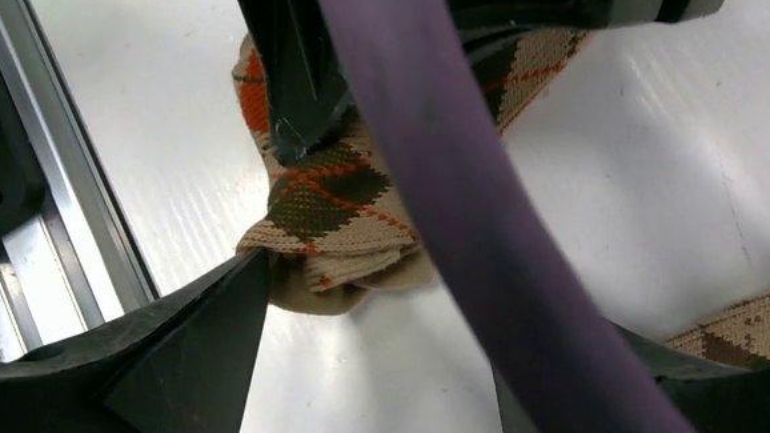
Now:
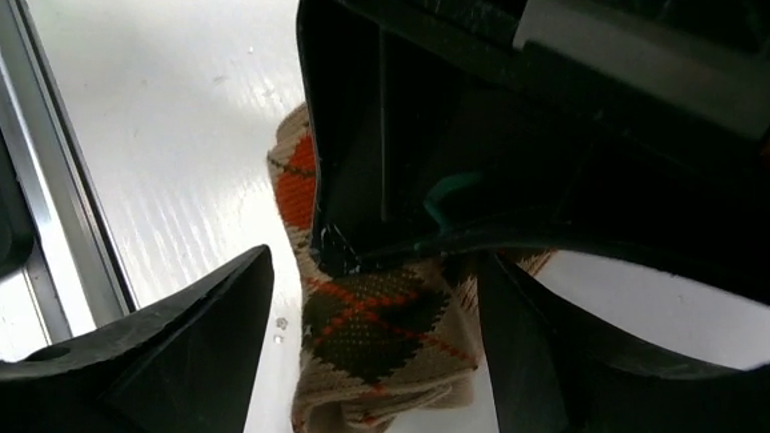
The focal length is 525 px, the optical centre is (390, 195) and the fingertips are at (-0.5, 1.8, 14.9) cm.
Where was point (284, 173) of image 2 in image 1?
[244, 84]
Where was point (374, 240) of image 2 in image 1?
[312, 121]
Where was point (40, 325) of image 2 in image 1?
[58, 268]
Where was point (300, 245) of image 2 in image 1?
[265, 148]
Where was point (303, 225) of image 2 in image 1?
[263, 128]
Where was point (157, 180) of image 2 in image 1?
[144, 128]
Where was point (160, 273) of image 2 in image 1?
[149, 206]
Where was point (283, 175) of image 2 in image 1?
[243, 86]
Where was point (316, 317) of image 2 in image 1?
[274, 196]
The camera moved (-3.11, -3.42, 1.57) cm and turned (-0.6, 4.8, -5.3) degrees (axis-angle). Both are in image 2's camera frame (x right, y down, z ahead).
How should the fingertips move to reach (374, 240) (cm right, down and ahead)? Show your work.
In image 1: (312, 121)
Lens distortion: small
Without the rotation = (312, 121) rotated by (0.6, -4.8, 5.3) degrees = (274, 105)
Parallax in y = 105 − 240 = -135 px
Pixels from centre = 105 − 195 = -90 px
Depth = (focal length × move down − pixels from centre × move ahead) / parallax = (525 × (-3.42) − (-90) × 1.57) / (-135) = (-1795.5 − (-141.3)) / (-135) = -1654.2 / (-135) = 12.3 cm
Right of the camera = (x − centre x) × depth / focal length = (374 − 390) × 12.3 / 525 = -0.4 cm
Down from the camera = (y − centre y) × depth / focal length = (240 − 195) × 12.3 / 525 = 1.1 cm
Offset = (right, down, depth) − fingertips = (-0.4, 1.1, 12.3) − (-0.5, 1.8, 14.9) = (0.1, -0.7, -2.6) cm
Between the fingers? no
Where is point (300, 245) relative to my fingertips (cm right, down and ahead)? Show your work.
In image 1: (265, 148)
Lens distortion: small
Without the rotation = (265, 148) rotated by (0.6, -4.8, 5.3) degrees = (223, 128)
Parallax in y = 128 − 245 = -117 px
Pixels from centre = 128 − 195 = -67 px
Depth = (focal length × move down − pixels from centre × move ahead) / parallax = (525 × (-3.42) − (-67) × 1.57) / (-117) = (-1795.5 − (-105.19)) / (-117) = -1690.31 / (-117) = 14.4 cm
Right of the camera = (x − centre x) × depth / focal length = (300 − 390) × 14.4 / 525 = -2.5 cm
Down from the camera = (y − centre y) × depth / focal length = (245 − 195) × 14.4 / 525 = 1.4 cm
Offset = (right, down, depth) − fingertips = (-2.5, 1.4, 14.4) − (-0.5, 1.8, 14.9) = (-2.0, -0.4, -0.5) cm
Between the fingers? yes
